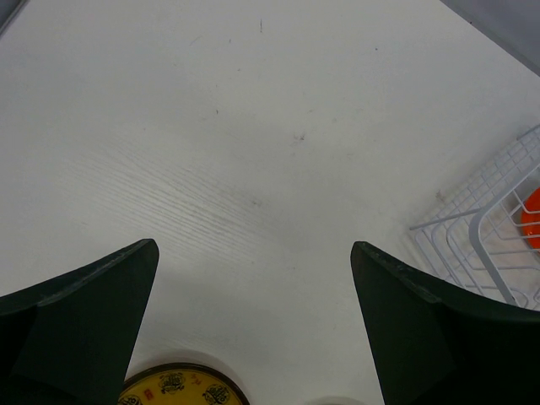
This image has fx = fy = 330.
need to line the fingers up with the brown plate at (181, 391), which way, left or right? Tell me briefly. Going by the photo, left.
